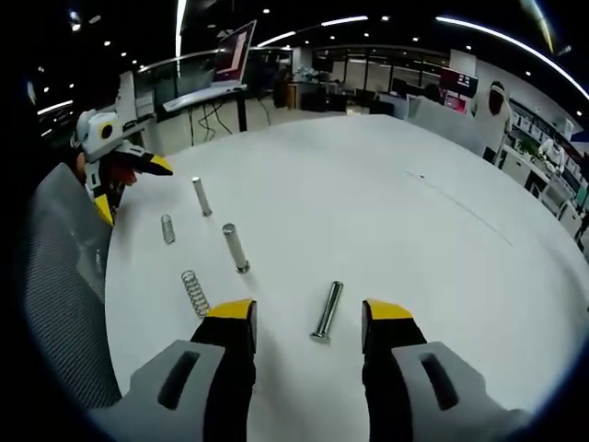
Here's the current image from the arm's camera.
What's the range from the camera to the spot at pixel column 155, row 230? Tell me briefly.
I'd estimate 9.2 inches.
Give the depth of the spot at pixel column 397, row 124 relative to the camera. Tell me briefly.
The depth is 30.0 inches.
What's the distance to the spot at pixel column 422, row 147 from the camera position? Tell me briefly.
Around 20.9 inches.
Which has the larger distance to the camera, the spot at pixel column 335, row 122 or the spot at pixel column 329, row 193? Tell me briefly.
The spot at pixel column 335, row 122 is deeper.
How far back from the lens is the spot at pixel column 324, row 123? Tell me briefly.
Estimated at 25.8 inches.
Say whether the spot at pixel column 231, row 268 is located less than 5 inches from the camera that shot this.
no
